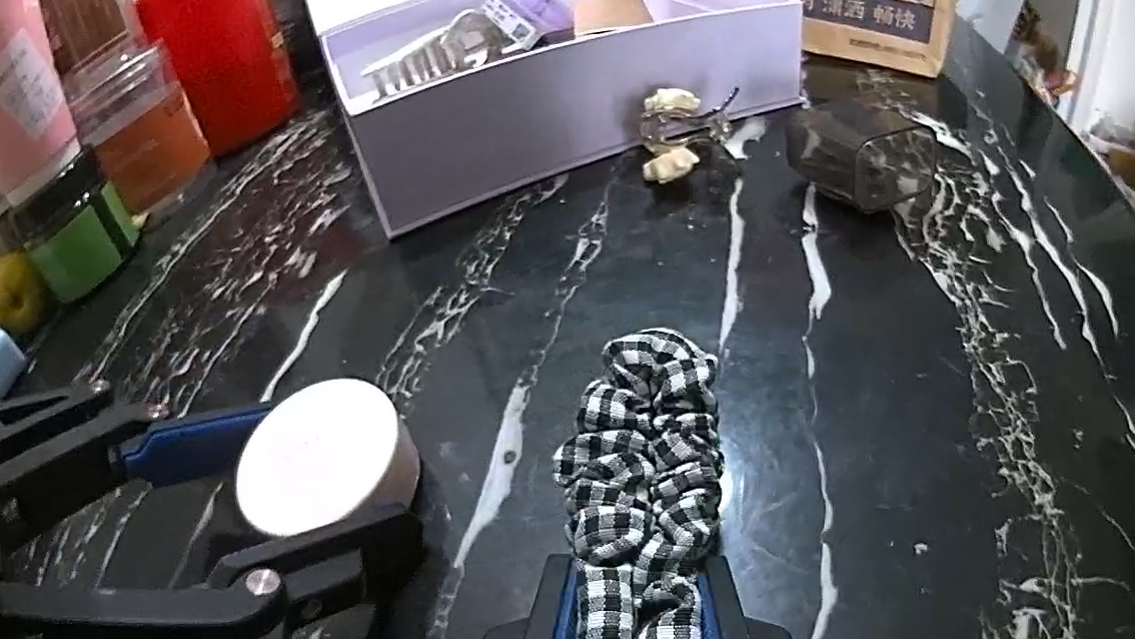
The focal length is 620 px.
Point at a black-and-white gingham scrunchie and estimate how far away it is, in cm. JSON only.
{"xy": [641, 466], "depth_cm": 12.3}
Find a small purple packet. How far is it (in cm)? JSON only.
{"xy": [529, 13], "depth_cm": 31.4}
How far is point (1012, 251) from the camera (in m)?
0.205
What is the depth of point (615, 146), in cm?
26.2
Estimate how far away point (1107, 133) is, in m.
1.460
